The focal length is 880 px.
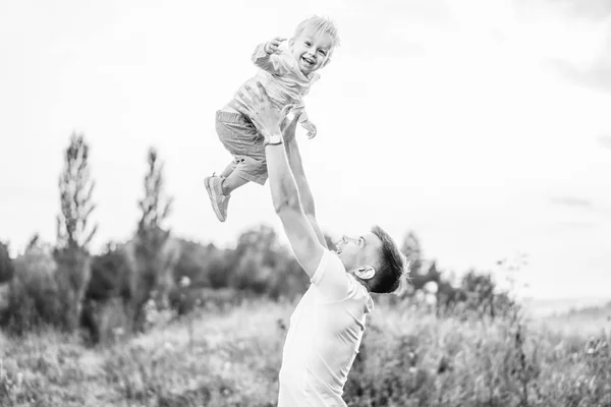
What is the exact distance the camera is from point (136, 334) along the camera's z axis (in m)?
12.0

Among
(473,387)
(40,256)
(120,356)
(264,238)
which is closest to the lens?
(473,387)

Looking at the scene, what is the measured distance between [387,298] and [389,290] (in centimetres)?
666

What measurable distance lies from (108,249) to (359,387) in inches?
349

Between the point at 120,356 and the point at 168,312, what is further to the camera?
the point at 168,312

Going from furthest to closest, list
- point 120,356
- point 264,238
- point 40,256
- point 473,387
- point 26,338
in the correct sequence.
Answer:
point 264,238 > point 40,256 > point 26,338 > point 120,356 > point 473,387

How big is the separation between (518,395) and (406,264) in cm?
421

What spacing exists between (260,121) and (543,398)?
5.15m

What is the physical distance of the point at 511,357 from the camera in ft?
25.3

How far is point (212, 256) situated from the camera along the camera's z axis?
60.0 ft

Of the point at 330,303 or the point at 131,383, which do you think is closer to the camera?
the point at 330,303

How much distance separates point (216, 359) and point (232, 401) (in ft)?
3.40

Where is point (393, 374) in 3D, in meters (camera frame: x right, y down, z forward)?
(0.74, 1.45, 7.43)

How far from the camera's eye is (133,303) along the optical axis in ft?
45.7

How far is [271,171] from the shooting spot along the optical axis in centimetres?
310

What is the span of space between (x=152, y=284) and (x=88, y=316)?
4.29 feet

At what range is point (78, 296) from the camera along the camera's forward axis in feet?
44.4

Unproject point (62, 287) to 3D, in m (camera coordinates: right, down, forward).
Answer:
(-3.72, 1.29, 13.48)

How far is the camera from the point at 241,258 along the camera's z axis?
18203 mm

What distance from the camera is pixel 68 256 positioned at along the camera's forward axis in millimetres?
14141

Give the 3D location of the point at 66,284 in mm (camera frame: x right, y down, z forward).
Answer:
(-3677, 1247, 13539)

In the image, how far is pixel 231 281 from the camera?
17672 mm

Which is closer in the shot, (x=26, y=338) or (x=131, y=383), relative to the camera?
(x=131, y=383)
